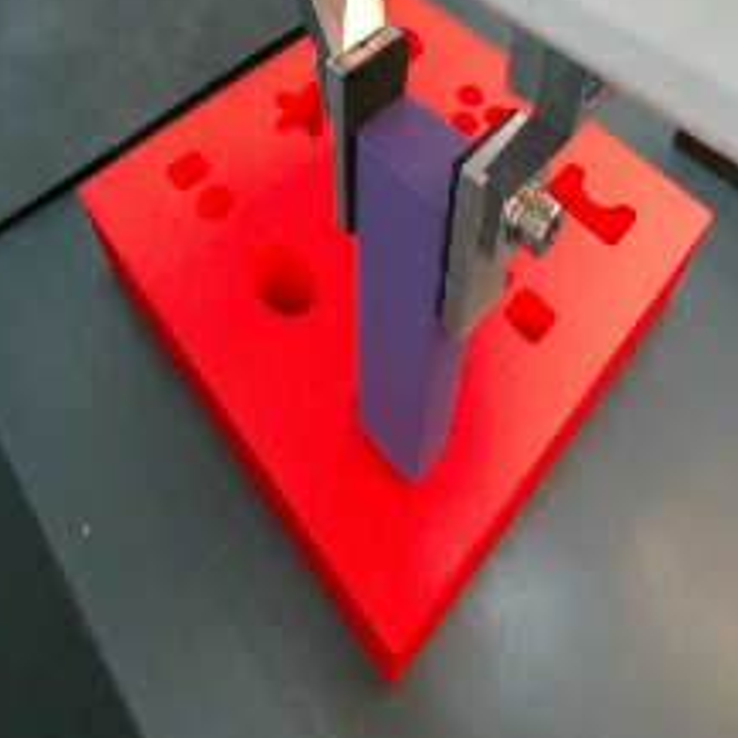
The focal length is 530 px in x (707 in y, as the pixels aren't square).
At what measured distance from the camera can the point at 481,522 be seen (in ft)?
0.634

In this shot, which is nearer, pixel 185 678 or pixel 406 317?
pixel 406 317

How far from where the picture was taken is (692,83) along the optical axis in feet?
0.200

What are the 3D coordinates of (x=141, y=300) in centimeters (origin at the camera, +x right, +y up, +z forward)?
(-11.3, 2.5, 26.6)

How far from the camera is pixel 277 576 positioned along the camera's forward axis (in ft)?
0.766

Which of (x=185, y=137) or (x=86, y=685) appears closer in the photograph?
(x=86, y=685)

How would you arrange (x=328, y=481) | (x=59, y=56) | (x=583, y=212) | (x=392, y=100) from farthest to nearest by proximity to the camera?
(x=59, y=56) > (x=583, y=212) > (x=328, y=481) > (x=392, y=100)

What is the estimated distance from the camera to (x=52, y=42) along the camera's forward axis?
322 mm

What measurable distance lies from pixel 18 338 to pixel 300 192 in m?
0.165

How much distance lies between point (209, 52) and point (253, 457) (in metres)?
0.257

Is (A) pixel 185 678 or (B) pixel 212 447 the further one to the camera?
(B) pixel 212 447

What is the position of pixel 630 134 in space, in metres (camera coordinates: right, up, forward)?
(0.183, 0.123, 0.363)

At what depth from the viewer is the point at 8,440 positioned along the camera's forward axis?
0.262 m

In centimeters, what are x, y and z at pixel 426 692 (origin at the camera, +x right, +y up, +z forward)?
(2.3, -9.7, 21.4)

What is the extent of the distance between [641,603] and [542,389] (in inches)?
3.36

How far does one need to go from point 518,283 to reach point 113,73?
0.909 feet

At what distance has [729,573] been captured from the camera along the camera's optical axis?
0.234 metres

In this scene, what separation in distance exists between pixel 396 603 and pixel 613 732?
0.337ft

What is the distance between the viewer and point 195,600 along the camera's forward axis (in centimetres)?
22.9

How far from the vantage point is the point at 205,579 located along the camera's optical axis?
233mm

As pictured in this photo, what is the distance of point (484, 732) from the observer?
208 millimetres

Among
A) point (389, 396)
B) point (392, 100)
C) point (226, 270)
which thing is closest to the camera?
point (392, 100)
